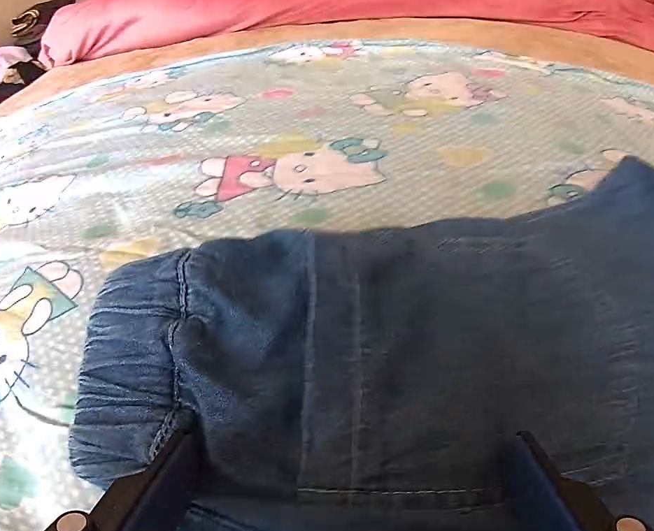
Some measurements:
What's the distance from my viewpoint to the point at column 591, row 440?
104 millimetres
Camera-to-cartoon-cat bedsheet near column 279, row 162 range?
280 millimetres
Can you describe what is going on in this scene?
A blue denim garment with a gathered, elastic-looking end lies on a pale sheet printed with white cartoon cats. The dark tips of a gripper reach in at the bottom edge, close to the denim. Behind the sheet there is a tan surface and a long pinkish-red cloth or pillow.
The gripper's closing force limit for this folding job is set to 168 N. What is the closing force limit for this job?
The closing force limit is 168 N.
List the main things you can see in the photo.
I can see a blue denim garment, a cartoon-cat sheet, a pinkish-red cloth or pillow, a tan surface, some dark items in the corner and two gripper tips.
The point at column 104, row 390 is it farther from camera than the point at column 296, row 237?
no
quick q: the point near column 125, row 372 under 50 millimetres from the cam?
no
